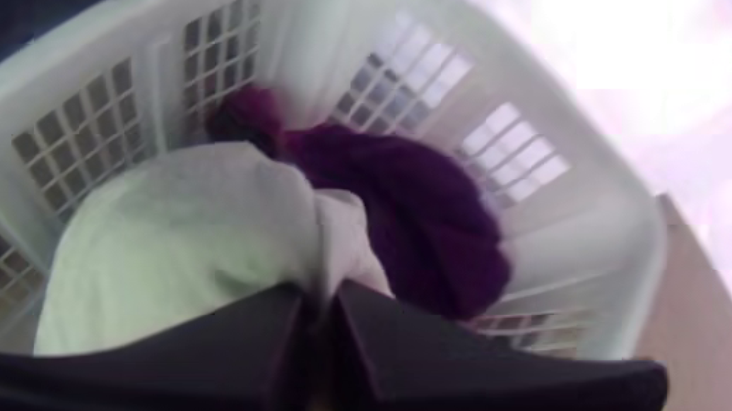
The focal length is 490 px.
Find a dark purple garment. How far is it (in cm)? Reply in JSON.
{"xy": [433, 223], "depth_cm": 41.7}
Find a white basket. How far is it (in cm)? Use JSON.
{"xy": [301, 12], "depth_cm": 43.0}
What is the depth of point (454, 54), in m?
0.392
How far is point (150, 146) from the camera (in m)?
0.419
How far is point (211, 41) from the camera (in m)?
0.377
